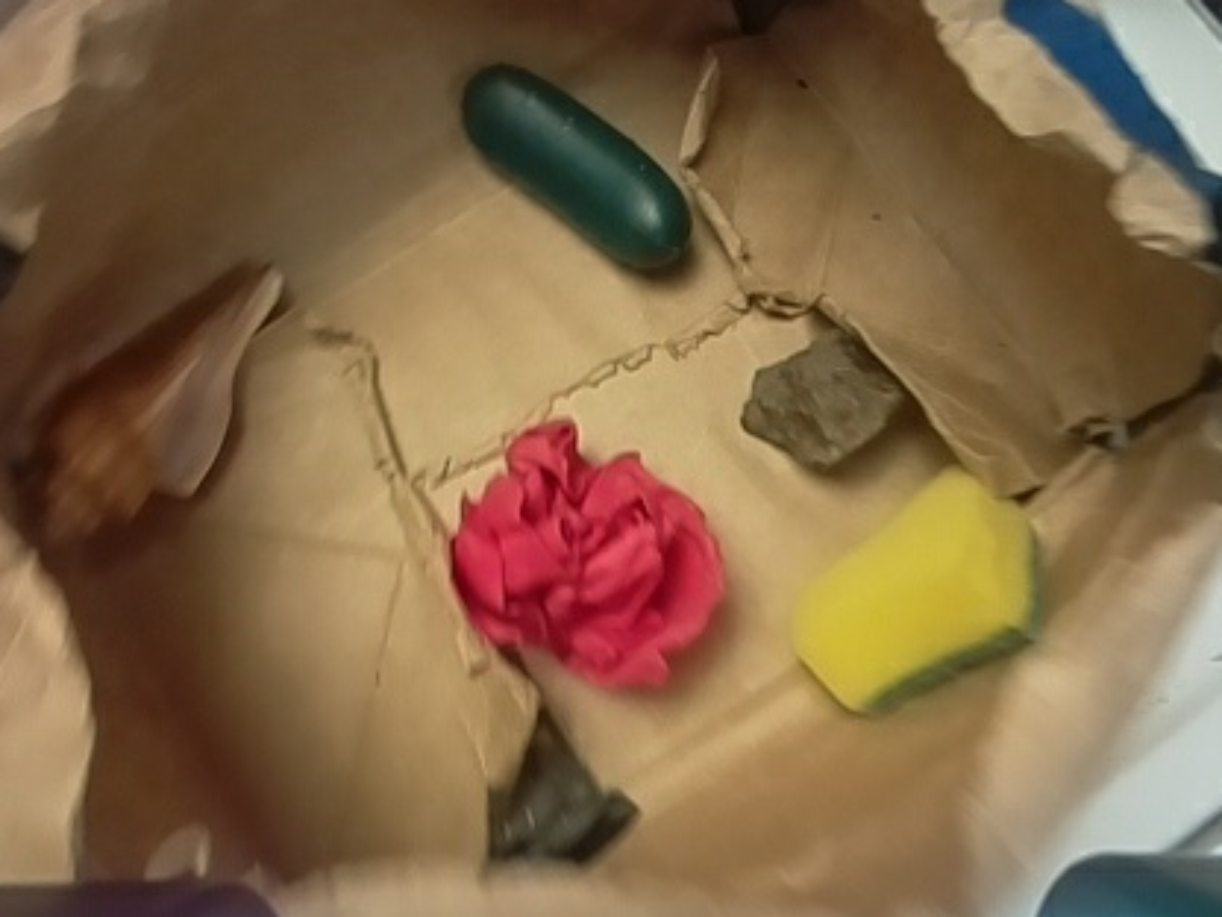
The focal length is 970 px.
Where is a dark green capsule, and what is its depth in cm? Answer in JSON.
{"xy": [524, 121], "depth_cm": 25.5}
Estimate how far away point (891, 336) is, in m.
0.263
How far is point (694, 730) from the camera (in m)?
0.252
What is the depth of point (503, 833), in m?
0.239
